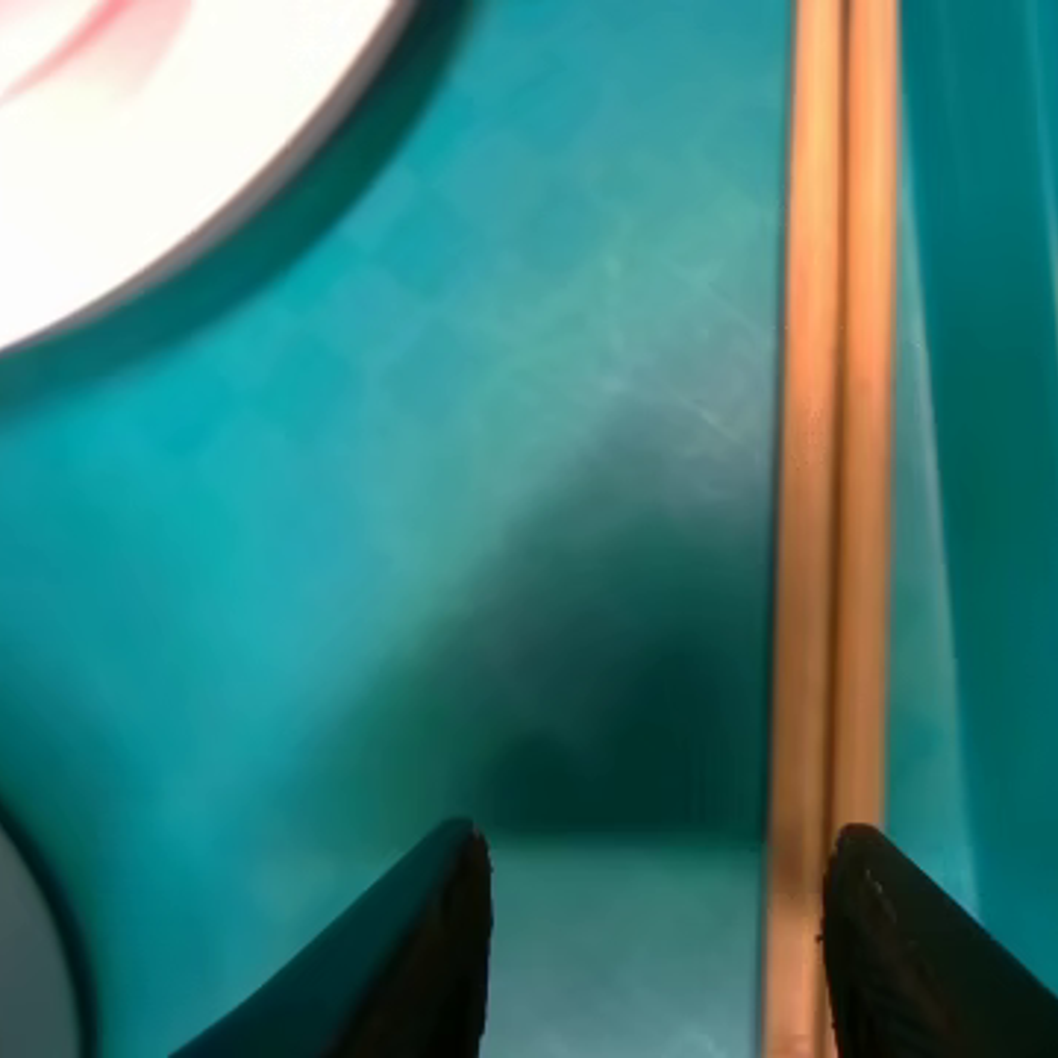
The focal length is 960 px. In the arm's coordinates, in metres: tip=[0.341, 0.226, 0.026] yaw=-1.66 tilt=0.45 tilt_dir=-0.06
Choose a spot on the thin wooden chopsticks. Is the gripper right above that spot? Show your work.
Thin wooden chopsticks: at (833, 442)
Going straight down, the gripper lands at: (655, 794)
Error right in the picture ~ 0.023 m
Error up in the picture ~ 0.046 m
Picture right, in the arm's axes = (cos(yaw), sin(yaw)) = (cos(-1.66), sin(-1.66)) = (-0.089, -0.996)
Picture up, in the arm's axes = (-sin(yaw), cos(yaw)) = (0.996, -0.089)
Move = error right * picture right + error up * picture up = 0.023 * (-0.089, -0.996) + 0.046 * (0.996, -0.089) = (0.044, -0.027) m
Target = tip + move = (0.341, 0.226) + (0.044, -0.027) = (0.385, 0.199) m
Length of the move = sqrt(0.044**2 + (-0.027)**2) = 0.052 m
Lined up (within 0.02 m)? 0.052 >= 0.02, so no
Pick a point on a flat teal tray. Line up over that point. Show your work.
Flat teal tray: at (456, 530)
Going straight down, the gripper lands at: (655, 794)
Error right in the picture ~ -0.026 m
Error up in the picture ~ 0.035 m
Picture right, in the arm's axes = (cos(yaw), sin(yaw)) = (cos(-1.66), sin(-1.66)) = (-0.089, -0.996)
Picture up, in the arm's axes = (-sin(yaw), cos(yaw)) = (0.996, -0.089)
Move = error right * picture right + error up * picture up = -0.026 * (-0.089, -0.996) + 0.035 * (0.996, -0.089) = (0.037, 0.023) m
Target = tip + move = (0.341, 0.226) + (0.037, 0.023) = (0.378, 0.249) m
Length of the move = sqrt(0.037**2 + 0.023**2) = 0.044 m
Already lined up (within 0.02 m)? 0.044 >= 0.02, so no
